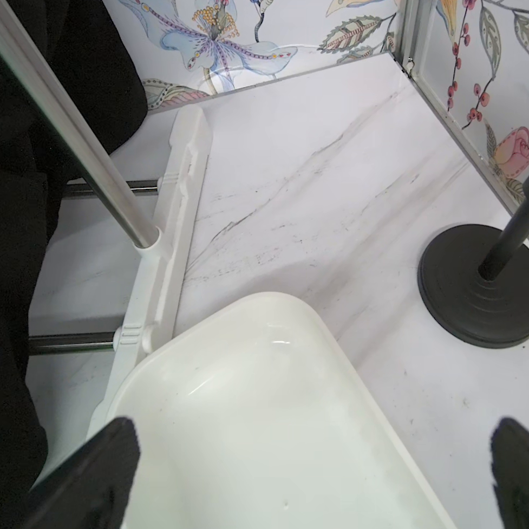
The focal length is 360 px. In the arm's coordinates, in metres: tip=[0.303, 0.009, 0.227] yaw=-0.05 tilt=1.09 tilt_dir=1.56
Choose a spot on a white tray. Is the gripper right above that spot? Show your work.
White tray: at (253, 372)
Where the gripper would land: (332, 488)
Gap right in the picture: about -0.066 m
Gap up in the picture: about 0.077 m
Picture right, in the arm's axes = (cos(yaw), sin(yaw)) = (cos(-0.05), sin(-0.05)) = (0.999, -0.050)
Picture up, in the arm's axes = (-sin(yaw), cos(yaw)) = (0.050, 0.999)
Move = gap right * picture right + gap up * picture up = -0.066 * (0.999, -0.050) + 0.077 * (0.050, 0.999) = (-0.062, 0.080) m
Target = tip + move = (0.303, 0.009) + (-0.062, 0.080) = (0.241, 0.089) m
Distance to move = sqrt((-0.062)^2 + 0.080^2) = 0.101 m
Lined up (within 0.02 m)? 0.101 >= 0.02, so no
